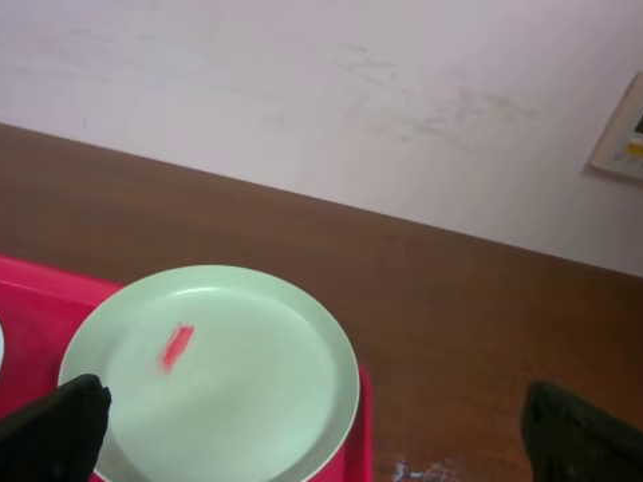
the plate at (x=216, y=350) forward separation from the fingertips along the tool axis: 0.180 meters
left or right from the fingertips to the plate at (x=216, y=350): left
